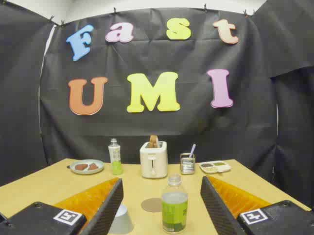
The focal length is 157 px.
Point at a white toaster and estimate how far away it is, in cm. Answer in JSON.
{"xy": [153, 158], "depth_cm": 68.2}
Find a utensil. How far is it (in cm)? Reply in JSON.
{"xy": [192, 149], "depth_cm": 81.3}
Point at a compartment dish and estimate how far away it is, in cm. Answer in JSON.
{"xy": [216, 166], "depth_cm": 75.0}
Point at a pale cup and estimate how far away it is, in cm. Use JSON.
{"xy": [120, 220], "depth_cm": 27.1}
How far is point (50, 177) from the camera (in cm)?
53.6
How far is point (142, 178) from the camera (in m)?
0.69
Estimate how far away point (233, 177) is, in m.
0.63
